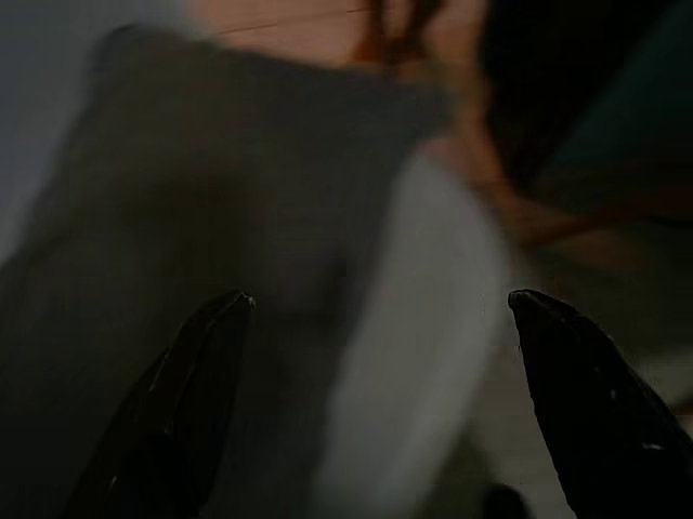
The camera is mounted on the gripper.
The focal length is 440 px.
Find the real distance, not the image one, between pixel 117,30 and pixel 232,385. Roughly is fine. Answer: That's roughly 33 centimeters.
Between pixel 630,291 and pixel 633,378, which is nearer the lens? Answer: Pixel 633,378.
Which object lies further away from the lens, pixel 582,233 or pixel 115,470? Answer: Probably pixel 582,233.
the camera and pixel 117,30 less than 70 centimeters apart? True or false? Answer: True
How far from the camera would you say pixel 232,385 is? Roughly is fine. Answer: Pixel 232,385 sits about 10 centimeters away.
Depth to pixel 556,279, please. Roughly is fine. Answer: Looks like 92 centimeters.
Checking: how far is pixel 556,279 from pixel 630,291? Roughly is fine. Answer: The distance is about 15 centimeters.
